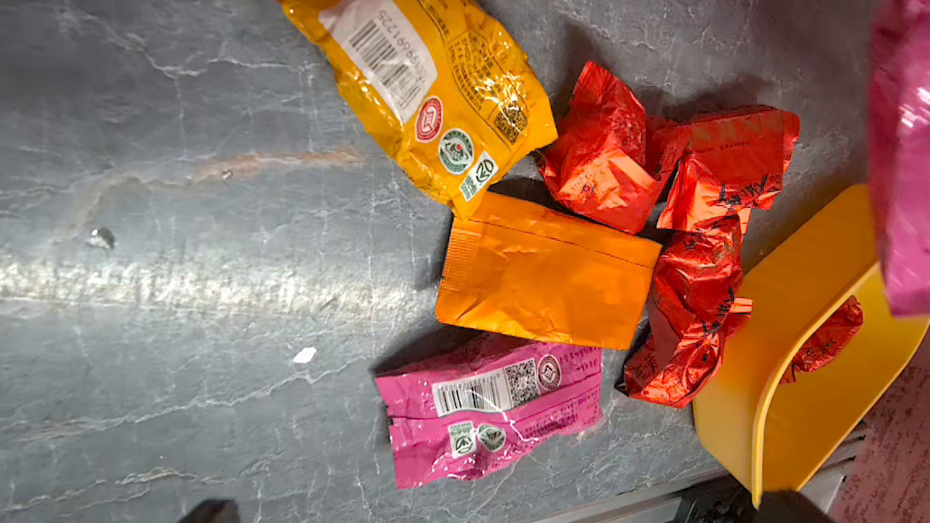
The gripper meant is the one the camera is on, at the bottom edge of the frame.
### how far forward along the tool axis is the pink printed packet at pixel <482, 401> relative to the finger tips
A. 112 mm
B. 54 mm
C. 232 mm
A. 112 mm

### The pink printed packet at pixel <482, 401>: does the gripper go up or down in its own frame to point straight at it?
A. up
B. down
B. down

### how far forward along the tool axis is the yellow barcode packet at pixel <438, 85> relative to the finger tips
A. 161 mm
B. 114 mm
B. 114 mm

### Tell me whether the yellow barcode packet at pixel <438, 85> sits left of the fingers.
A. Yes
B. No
A. Yes

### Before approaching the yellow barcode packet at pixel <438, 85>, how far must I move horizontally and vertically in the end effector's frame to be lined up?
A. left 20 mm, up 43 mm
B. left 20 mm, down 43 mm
A. left 20 mm, up 43 mm

